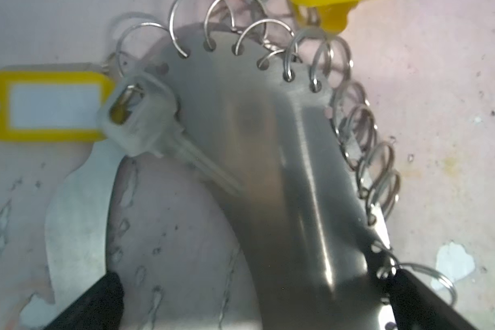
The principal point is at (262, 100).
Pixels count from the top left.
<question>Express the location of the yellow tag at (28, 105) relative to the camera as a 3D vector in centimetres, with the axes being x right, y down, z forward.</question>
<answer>(-7.6, -0.7, 9.2)</answer>
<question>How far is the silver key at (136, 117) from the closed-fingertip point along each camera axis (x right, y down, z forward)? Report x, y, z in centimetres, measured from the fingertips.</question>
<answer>(-3.9, -5.4, -0.2)</answer>
